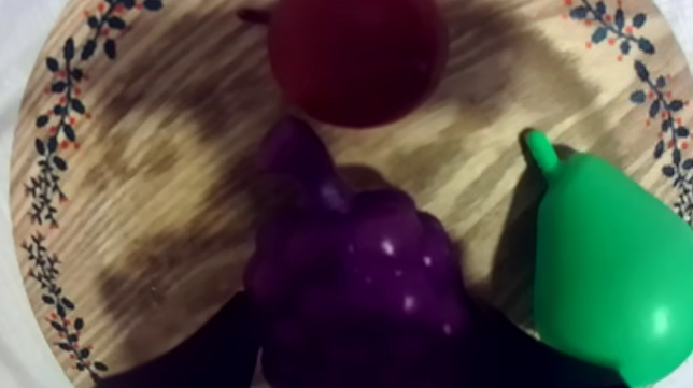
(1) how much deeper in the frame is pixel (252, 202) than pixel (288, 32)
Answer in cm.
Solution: About 3.4 cm
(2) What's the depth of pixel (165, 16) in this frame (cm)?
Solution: About 13.5 cm
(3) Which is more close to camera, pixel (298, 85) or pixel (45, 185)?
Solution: Pixel (298, 85)
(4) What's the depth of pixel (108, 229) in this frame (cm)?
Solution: About 15.4 cm
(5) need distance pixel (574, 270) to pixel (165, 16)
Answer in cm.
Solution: About 16.8 cm
